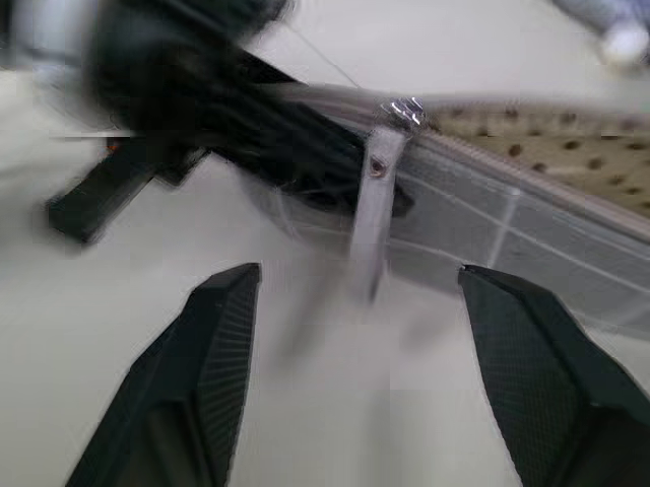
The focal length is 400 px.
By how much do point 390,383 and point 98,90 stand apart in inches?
6.54

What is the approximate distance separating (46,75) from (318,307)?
143 millimetres

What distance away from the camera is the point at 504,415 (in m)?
0.076

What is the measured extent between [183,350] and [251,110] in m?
0.084

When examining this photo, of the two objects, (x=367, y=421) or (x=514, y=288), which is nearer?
(x=514, y=288)

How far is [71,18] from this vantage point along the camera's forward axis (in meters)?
0.099

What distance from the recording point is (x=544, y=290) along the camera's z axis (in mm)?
76

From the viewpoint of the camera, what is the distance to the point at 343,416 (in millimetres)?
181

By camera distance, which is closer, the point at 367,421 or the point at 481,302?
the point at 481,302

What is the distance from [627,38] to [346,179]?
46.9cm

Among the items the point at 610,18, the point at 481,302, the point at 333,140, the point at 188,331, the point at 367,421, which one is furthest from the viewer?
the point at 610,18

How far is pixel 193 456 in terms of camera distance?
6.1 centimetres

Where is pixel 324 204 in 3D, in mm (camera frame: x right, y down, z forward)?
(2, -14, 145)

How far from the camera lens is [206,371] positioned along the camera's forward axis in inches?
2.42

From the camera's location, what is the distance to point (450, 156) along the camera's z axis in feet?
0.432

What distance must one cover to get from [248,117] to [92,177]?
55 millimetres

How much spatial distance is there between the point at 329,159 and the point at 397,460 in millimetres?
134

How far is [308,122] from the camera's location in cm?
12.7

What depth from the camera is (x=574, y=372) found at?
6.0cm

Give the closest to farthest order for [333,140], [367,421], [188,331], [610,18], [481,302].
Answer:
[188,331] < [481,302] < [333,140] < [367,421] < [610,18]

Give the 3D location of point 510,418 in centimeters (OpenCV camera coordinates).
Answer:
(3.6, 3.3, 7.4)

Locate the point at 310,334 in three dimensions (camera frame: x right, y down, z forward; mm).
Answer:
(-5, 45, 197)

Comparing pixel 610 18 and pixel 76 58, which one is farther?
pixel 610 18
